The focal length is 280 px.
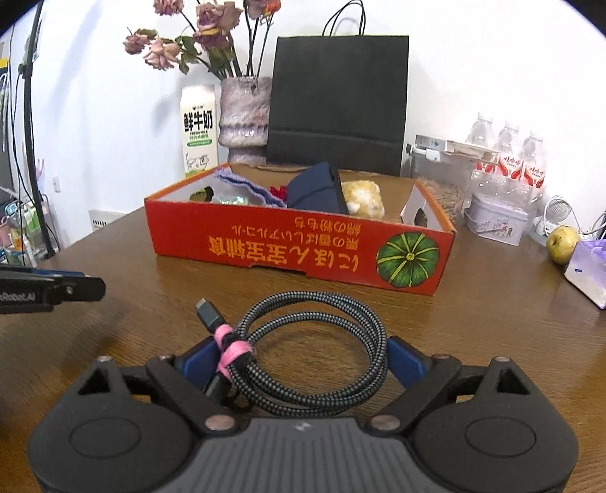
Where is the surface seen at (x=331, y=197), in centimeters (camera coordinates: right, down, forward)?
(2.8, -7.8, 28.4)

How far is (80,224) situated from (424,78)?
4.972 ft

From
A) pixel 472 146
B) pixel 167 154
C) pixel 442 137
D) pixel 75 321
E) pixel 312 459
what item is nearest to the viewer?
pixel 312 459

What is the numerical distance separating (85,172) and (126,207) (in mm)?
336

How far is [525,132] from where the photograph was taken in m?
0.40

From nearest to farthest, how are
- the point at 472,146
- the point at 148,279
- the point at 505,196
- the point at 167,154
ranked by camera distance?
the point at 148,279, the point at 472,146, the point at 505,196, the point at 167,154

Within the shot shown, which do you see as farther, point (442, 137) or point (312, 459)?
point (442, 137)

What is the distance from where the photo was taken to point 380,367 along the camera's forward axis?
12.6 cm

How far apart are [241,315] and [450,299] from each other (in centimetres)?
20.5

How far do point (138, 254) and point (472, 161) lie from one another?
52.1cm

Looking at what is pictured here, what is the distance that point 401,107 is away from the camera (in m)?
0.38

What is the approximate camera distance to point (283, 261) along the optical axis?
0.28 metres

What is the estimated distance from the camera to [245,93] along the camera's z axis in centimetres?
45.2

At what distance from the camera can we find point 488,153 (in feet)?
1.17

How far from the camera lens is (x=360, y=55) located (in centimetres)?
36.8

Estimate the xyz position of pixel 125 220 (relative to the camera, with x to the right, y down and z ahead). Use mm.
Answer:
(-321, -95, 425)

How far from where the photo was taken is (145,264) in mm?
298

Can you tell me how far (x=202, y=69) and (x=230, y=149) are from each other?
29.7cm

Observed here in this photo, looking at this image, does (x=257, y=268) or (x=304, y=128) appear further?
(x=304, y=128)

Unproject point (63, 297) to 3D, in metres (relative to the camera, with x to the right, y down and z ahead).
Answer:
(-0.161, 0.016, 0.137)

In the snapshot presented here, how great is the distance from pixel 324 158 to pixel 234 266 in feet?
0.97

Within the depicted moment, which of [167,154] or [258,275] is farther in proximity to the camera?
[167,154]

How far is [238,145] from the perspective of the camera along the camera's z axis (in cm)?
50.8
